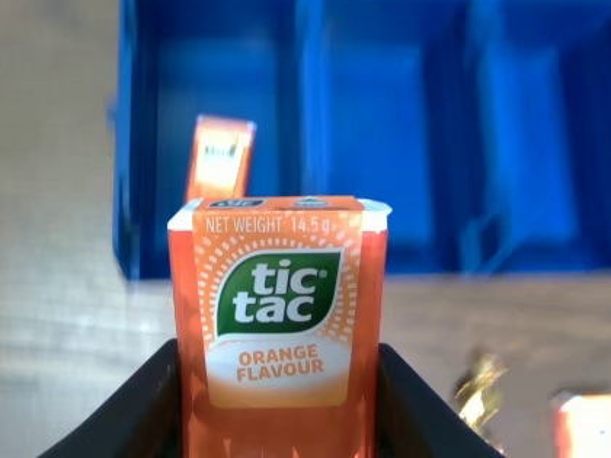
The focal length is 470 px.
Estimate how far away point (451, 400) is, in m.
0.303
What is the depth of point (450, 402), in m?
0.303
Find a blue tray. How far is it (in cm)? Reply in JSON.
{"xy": [458, 99], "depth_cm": 28.0}
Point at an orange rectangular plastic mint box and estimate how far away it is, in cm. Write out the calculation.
Location: (277, 259)
Edges: (176, 327), (378, 327)
Size in pixels = 378 - 176 = 202 px
Actual size ~ 3.4 cm
Distance = focal length * actual size / size in pixels = 470 * 3.4 / 202 = 7.9 cm
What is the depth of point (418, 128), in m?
0.328
